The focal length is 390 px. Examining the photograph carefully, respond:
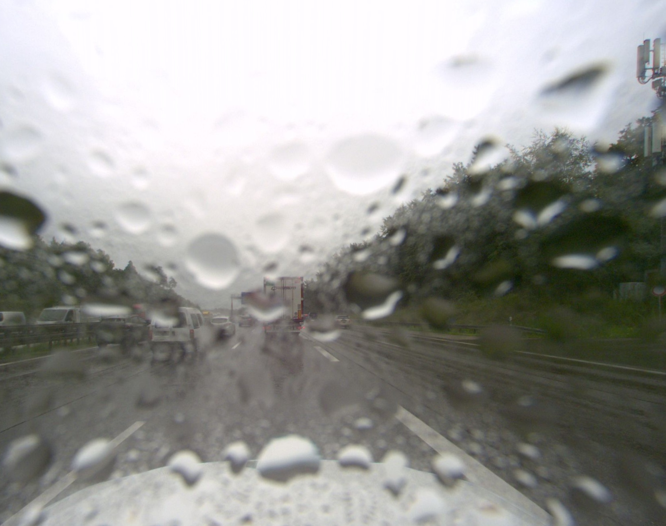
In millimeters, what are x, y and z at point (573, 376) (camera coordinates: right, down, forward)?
(5444, 2640, 9749)

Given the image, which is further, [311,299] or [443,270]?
[443,270]

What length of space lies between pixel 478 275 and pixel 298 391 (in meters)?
24.8

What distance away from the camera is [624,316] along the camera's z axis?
25.5 meters

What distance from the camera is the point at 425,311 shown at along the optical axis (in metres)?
45.3

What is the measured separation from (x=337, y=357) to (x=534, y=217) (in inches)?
879

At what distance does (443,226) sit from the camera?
46840 mm

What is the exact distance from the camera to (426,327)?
3951 centimetres

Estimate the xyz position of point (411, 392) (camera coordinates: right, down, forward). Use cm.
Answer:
(145, 245, 755)

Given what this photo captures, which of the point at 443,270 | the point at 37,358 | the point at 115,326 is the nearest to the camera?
the point at 37,358

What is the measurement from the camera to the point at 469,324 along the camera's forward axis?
109ft

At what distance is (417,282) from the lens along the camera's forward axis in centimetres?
5855

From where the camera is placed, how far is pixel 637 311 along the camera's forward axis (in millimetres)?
25387

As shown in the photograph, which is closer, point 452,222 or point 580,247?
point 580,247

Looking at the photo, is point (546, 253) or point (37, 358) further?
point (546, 253)

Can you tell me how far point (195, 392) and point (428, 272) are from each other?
157 feet

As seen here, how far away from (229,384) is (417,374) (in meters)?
4.63

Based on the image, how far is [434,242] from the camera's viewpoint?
51.2 m

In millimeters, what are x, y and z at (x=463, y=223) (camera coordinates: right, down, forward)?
(13992, -4082, 47027)

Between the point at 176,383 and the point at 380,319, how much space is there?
44.3 meters

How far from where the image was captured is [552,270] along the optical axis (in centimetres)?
3082

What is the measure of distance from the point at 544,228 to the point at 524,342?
844 cm

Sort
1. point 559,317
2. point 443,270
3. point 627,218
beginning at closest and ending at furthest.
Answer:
point 559,317
point 627,218
point 443,270
